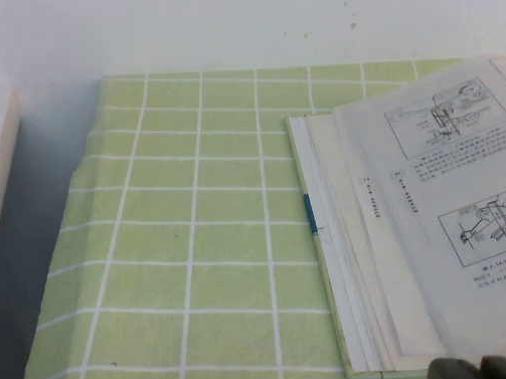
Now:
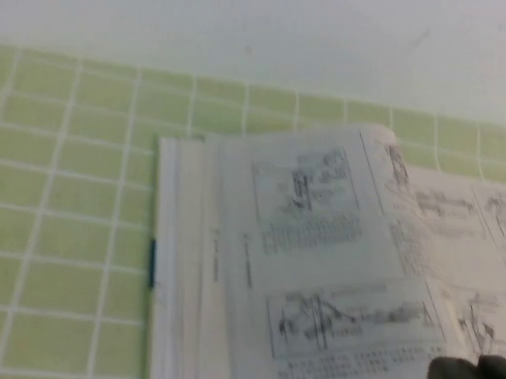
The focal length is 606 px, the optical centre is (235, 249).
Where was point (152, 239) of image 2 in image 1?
[303, 195]
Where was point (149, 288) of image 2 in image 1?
[312, 233]
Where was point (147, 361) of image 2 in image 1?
[328, 291]
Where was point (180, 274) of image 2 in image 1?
[340, 216]
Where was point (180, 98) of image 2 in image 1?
[298, 87]
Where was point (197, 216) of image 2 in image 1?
[343, 169]
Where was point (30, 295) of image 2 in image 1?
[203, 252]
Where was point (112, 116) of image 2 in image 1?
[239, 110]
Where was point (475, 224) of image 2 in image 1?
out of view
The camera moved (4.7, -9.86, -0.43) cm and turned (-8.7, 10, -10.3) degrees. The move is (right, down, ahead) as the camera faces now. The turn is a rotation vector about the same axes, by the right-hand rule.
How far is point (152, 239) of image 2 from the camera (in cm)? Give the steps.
In image 1: (303, 195)
Lens distortion: small
With the camera's turn undone = (303, 195) rotated by (8.7, -10, 10.3) degrees = (215, 105)
Disparity in y = 105 - 239 = -134 px
Pixels from centre = 105 - 249 = -144 px
Depth = (focal length · move down - pixels from centre · move ahead) / disparity = (606 · (-9.86) - (-144) · (-0.43)) / (-134) = (-5975.16 - 61.92) / (-134) = -6037.08 / (-134) = 45.1 cm
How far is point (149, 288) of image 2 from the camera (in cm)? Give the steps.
In image 1: (312, 233)
Lens distortion: small
With the camera's turn undone = (312, 233) rotated by (8.7, -10, 10.3) degrees = (216, 145)
Disparity in y = 145 - 288 = -143 px
Pixels from centre = 145 - 249 = -104 px
Depth = (focal length · move down - pixels from centre · move ahead) / disparity = (606 · (-9.86) - (-104) · (-0.43)) / (-143) = (-5975.16 - 44.72) / (-143) = -6019.88 / (-143) = 42.1 cm
